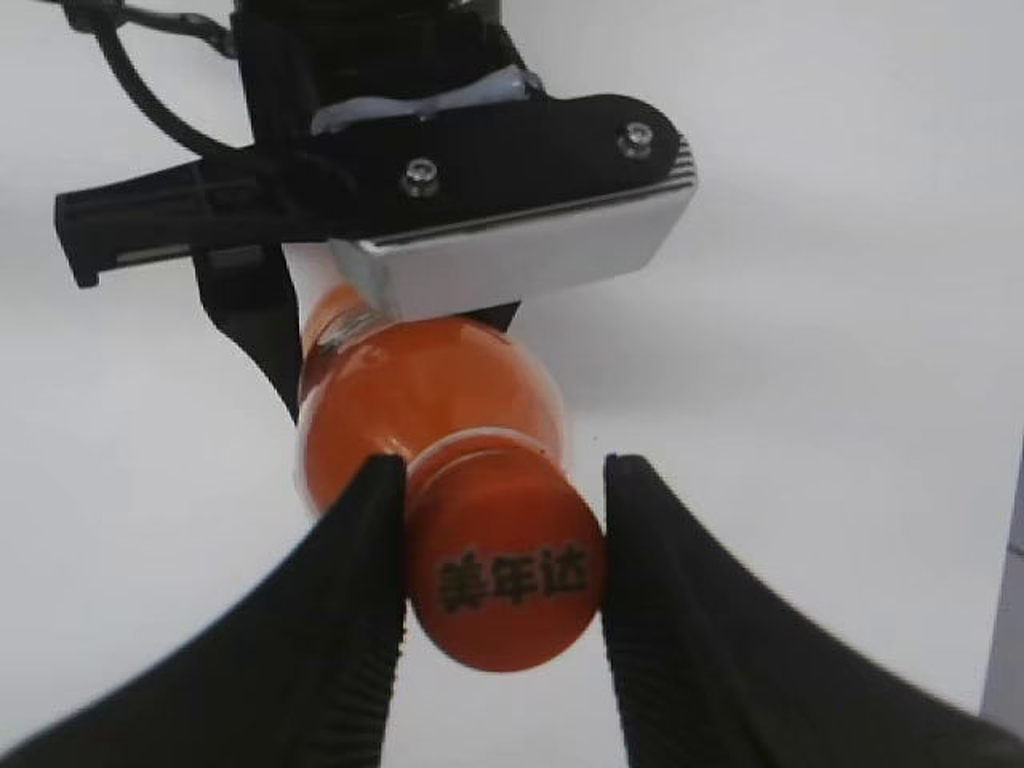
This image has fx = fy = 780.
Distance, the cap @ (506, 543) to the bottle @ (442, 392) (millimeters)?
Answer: 58 mm
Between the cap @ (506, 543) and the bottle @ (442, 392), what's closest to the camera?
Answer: The cap
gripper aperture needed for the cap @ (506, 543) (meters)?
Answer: 0.027 m
